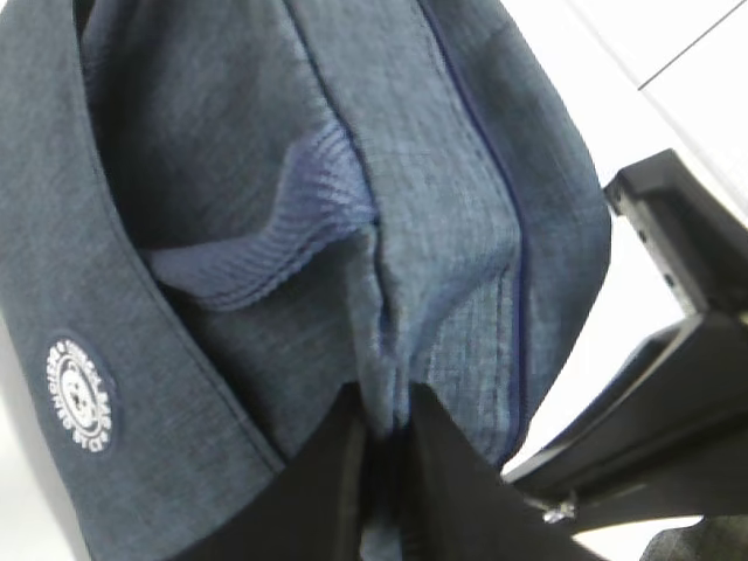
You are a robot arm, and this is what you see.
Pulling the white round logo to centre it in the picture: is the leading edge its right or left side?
right
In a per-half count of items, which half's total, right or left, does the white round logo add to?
left
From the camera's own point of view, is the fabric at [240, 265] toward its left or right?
left
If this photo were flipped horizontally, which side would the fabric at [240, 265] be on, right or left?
right
